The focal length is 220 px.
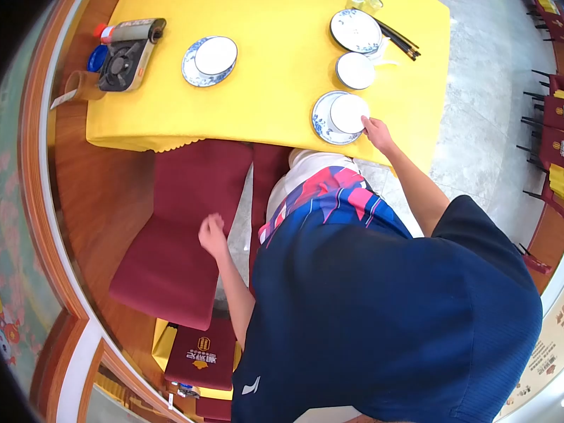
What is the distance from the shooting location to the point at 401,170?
44.5cm

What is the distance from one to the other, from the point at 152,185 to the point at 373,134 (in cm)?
100.9

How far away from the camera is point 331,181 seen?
1.590 feet

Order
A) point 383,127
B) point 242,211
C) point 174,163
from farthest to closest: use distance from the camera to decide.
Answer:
point 242,211, point 174,163, point 383,127

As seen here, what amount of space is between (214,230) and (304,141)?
0.354m

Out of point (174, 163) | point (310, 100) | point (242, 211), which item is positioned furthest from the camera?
point (242, 211)

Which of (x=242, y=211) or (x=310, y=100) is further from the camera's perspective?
(x=242, y=211)

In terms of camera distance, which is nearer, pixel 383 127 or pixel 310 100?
pixel 383 127

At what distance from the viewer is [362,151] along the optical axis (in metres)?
0.624

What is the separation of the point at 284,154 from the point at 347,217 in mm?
578

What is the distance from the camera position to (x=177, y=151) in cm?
87.8

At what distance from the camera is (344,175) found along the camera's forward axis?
0.485 metres

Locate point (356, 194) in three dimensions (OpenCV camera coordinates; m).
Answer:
(0.132, -0.031, 0.369)

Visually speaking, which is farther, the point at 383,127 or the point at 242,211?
the point at 242,211

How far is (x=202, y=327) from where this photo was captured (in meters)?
0.633

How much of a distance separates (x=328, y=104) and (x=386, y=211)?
36.2 cm

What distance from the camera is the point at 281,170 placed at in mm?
900

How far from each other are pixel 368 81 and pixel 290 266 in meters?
0.537

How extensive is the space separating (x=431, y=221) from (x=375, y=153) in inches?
13.66

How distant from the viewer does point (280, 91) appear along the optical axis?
1.786 feet

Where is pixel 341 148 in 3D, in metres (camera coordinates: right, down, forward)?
(0.175, -0.190, 0.615)

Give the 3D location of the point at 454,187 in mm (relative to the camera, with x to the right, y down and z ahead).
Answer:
(1577, -241, 1524)

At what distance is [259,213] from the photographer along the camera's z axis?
983 millimetres
